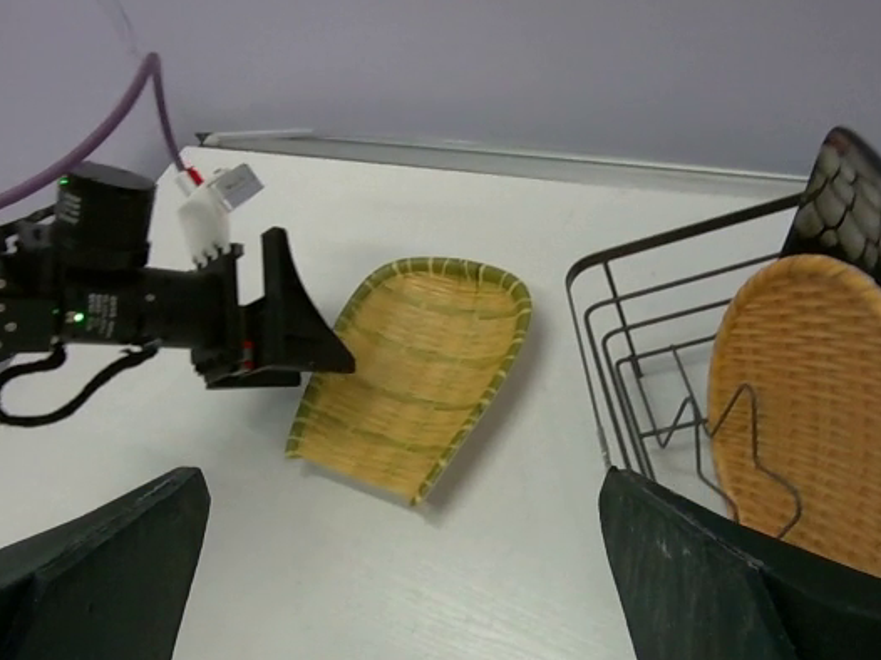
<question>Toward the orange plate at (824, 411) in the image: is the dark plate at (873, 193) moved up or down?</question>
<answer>down</answer>
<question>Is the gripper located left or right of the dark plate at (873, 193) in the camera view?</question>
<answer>left</answer>
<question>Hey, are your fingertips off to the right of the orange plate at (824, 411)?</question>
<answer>no</answer>
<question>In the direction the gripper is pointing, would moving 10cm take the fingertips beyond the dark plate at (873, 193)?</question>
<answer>no</answer>
